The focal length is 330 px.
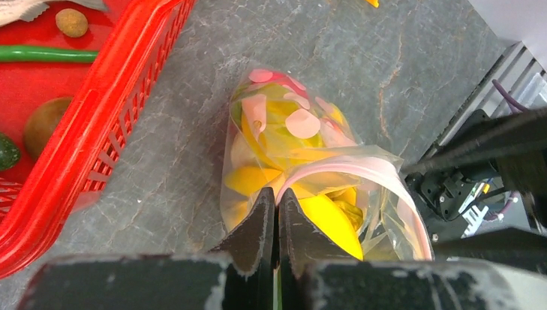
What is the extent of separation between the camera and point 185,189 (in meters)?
0.356

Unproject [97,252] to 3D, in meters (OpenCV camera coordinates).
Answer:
(-0.172, 0.095, 0.318)

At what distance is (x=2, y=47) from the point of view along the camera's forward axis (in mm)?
313

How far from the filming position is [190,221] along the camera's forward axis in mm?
351

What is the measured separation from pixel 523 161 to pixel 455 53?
393 millimetres

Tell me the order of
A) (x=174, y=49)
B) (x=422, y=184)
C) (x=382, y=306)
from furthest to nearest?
(x=422, y=184), (x=174, y=49), (x=382, y=306)

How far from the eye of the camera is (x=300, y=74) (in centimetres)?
43.0

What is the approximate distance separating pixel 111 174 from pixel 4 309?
0.143 metres

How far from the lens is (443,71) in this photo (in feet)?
1.699

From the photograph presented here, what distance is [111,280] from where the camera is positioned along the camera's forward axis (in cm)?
3.3

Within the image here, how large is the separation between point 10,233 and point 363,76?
0.441m

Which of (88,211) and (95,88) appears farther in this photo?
(88,211)

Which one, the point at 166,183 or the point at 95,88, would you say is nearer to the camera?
the point at 95,88

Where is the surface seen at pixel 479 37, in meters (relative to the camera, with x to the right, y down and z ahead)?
(0.367, -0.209, 0.564)

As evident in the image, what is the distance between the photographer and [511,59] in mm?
581

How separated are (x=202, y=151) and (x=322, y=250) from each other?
30.6cm

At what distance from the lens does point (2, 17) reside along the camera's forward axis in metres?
0.307
